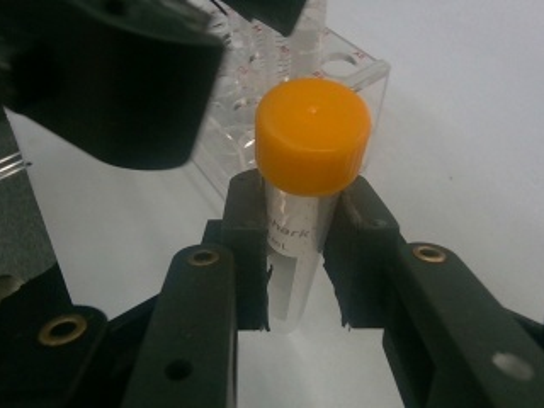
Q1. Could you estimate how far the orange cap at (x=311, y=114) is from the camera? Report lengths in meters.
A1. 0.057 meters.

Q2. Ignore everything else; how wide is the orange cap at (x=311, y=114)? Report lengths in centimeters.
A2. 1.7 centimeters.

